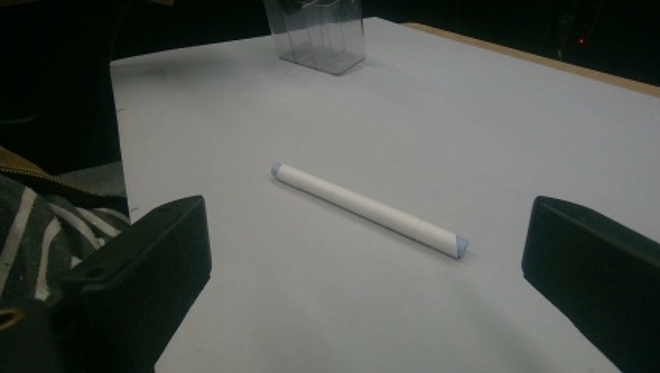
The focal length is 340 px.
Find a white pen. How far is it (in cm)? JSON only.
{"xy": [436, 237], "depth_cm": 19.5}
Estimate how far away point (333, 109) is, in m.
0.360
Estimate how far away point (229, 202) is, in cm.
24.0
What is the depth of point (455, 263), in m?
0.192
